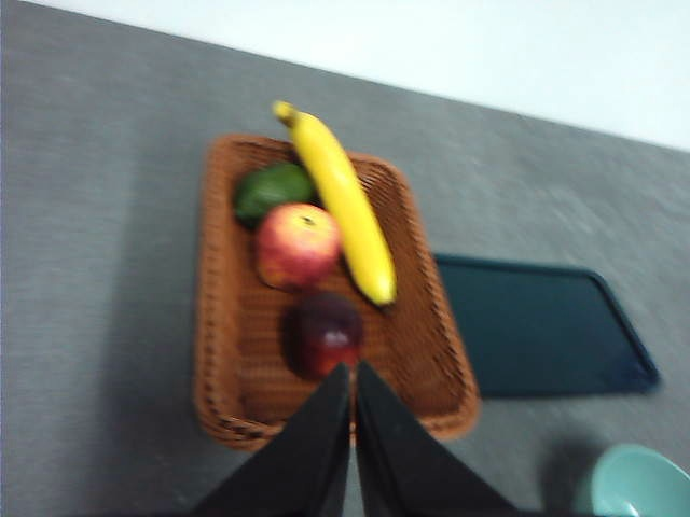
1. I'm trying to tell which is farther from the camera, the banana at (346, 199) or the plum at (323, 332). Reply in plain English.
Between the banana at (346, 199) and the plum at (323, 332), the one lying at greater depth is the banana.
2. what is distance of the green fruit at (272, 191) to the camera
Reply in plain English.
The distance from the camera to the green fruit at (272, 191) comes out to 42.5 cm.
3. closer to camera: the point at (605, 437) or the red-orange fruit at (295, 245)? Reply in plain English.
Of the red-orange fruit at (295, 245) and the point at (605, 437), the one nearer the lens is the red-orange fruit at (295, 245).
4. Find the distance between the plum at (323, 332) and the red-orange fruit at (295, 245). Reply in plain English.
The estimated distance from the red-orange fruit at (295, 245) to the plum at (323, 332) is 7.5 cm.
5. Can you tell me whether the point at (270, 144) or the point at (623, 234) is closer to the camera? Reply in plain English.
Comparing the point at (270, 144) and the point at (623, 234), the smaller distance from the camera belongs to the point at (270, 144).
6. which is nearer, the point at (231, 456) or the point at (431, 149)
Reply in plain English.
In the comparison between the point at (231, 456) and the point at (431, 149), the closer to the camera is the point at (231, 456).
